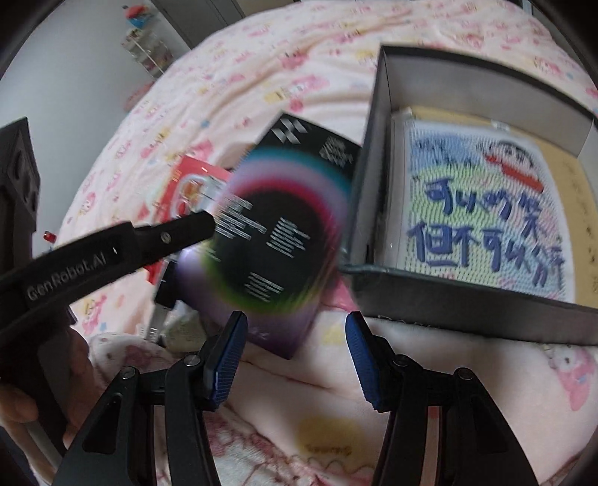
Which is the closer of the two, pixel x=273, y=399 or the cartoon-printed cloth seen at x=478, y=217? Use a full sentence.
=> In the depth comparison of pixel x=273, y=399 and the cartoon-printed cloth seen at x=478, y=217, the closer one is the cartoon-printed cloth seen at x=478, y=217.
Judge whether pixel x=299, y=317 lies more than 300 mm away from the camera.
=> no
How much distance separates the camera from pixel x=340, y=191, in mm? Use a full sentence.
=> Relative to the camera, pixel x=340, y=191 sits at a depth of 166 mm.
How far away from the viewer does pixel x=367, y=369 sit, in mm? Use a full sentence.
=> In camera coordinates, pixel x=367, y=369 has a depth of 78 mm.
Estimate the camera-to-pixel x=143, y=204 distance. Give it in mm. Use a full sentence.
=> Relative to the camera, pixel x=143, y=204 sits at a depth of 293 mm.
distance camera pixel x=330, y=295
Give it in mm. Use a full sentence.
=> Measured from the camera, pixel x=330, y=295 is 162 mm away.
